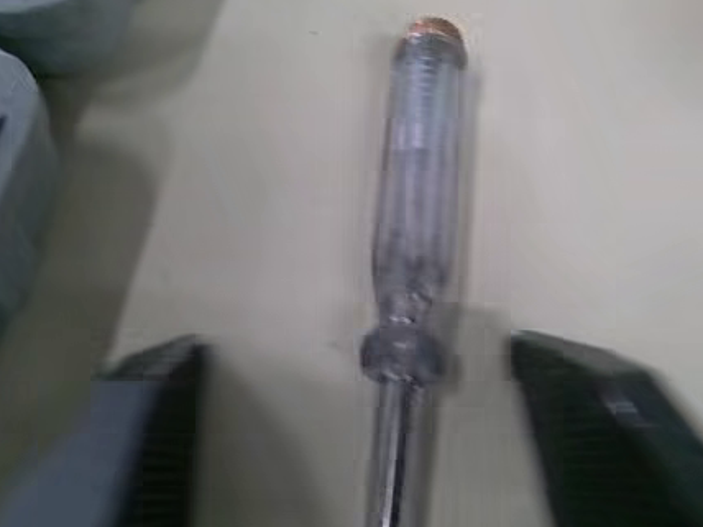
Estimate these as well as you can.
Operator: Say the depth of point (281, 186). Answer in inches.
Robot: 4.4 inches
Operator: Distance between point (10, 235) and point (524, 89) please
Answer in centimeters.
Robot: 9.4 centimeters
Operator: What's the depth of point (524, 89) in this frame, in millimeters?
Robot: 125 millimeters
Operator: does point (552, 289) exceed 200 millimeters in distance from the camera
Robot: no
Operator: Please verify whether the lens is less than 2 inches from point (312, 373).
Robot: no
